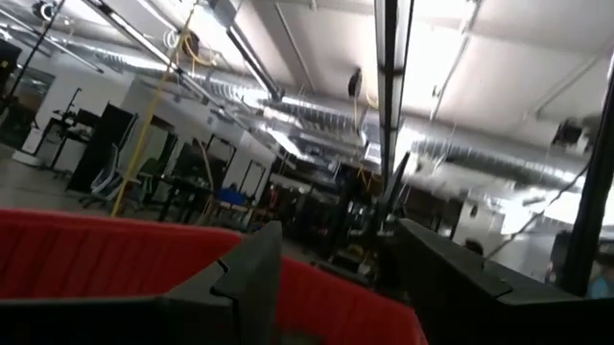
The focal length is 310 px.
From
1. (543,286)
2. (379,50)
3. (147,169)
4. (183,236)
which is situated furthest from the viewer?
(147,169)

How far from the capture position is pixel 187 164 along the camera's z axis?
180.10 inches

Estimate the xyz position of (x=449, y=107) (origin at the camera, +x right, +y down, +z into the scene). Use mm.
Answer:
(1884, -915, 4168)

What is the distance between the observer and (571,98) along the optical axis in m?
3.181

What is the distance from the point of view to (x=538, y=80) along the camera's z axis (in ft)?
10.233

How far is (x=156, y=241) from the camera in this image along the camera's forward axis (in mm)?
467

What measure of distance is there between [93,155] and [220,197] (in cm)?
184.3

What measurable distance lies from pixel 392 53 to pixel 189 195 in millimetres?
3651

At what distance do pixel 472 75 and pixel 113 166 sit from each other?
14.965 feet

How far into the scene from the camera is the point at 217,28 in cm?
363.8

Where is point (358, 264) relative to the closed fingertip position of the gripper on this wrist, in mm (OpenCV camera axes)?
(194, 355, 1189)

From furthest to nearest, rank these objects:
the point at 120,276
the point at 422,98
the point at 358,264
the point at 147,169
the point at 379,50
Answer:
1. the point at 147,169
2. the point at 422,98
3. the point at 379,50
4. the point at 358,264
5. the point at 120,276

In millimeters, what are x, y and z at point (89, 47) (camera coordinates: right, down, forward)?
(-3815, -2228, 5337)

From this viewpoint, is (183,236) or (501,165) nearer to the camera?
(183,236)

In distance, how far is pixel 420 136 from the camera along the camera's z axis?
467.9 centimetres

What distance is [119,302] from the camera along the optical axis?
0.113 feet

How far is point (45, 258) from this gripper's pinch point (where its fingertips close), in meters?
0.366

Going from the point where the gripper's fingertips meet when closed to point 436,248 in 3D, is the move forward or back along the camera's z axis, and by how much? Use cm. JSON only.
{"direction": "back", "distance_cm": 2.9}

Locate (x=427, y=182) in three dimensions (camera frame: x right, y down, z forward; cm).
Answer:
(217.4, 12.7, 572.5)

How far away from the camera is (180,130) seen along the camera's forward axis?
5.769m

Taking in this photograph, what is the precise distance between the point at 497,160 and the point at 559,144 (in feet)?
2.722

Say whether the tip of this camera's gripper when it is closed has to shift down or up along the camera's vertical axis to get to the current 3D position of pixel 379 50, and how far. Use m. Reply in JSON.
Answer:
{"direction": "up", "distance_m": 0.885}

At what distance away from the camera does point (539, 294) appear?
2.27 inches

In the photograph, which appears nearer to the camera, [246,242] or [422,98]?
[246,242]

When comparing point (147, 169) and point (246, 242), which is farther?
point (147, 169)
